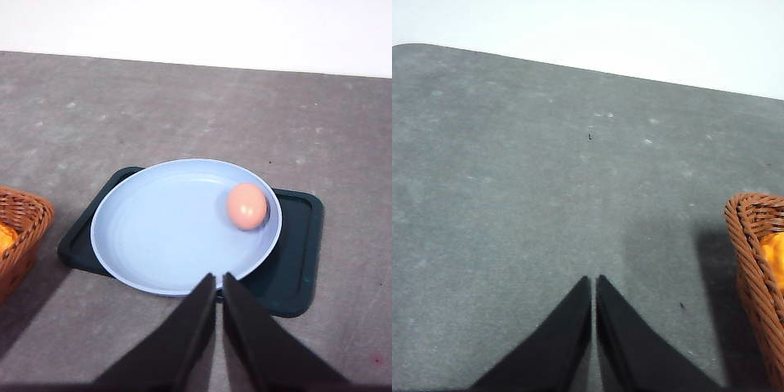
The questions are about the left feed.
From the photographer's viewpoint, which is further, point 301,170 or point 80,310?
point 301,170

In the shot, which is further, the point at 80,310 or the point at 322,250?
the point at 322,250

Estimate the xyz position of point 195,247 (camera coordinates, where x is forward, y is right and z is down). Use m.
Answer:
(0.389, -0.001, 0.055)

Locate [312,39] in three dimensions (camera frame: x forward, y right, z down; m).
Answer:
(0.648, 0.207, -0.278)

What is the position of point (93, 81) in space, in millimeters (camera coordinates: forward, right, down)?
(722, -195, -220)

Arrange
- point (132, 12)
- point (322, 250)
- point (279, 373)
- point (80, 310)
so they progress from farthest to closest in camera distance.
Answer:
point (132, 12), point (322, 250), point (80, 310), point (279, 373)

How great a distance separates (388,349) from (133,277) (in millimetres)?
231

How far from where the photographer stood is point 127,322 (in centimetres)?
34.1

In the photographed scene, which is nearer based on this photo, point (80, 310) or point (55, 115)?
point (80, 310)

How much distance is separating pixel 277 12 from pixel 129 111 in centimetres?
30.9

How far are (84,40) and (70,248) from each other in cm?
55.2

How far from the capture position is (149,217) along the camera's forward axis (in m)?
0.424

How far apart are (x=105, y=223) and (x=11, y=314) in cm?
12.0

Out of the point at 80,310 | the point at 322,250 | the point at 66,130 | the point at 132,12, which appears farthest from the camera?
the point at 132,12

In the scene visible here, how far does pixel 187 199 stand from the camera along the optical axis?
440 millimetres

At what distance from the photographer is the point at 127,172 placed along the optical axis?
1.617 ft

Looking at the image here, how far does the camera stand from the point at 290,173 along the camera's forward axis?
47.7 cm

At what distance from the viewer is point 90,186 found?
488 mm

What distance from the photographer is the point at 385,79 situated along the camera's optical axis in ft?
2.123

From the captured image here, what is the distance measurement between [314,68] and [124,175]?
423 millimetres

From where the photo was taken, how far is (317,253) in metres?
0.372

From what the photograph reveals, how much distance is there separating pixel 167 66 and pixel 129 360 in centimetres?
74.1

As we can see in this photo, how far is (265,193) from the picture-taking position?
40.7cm
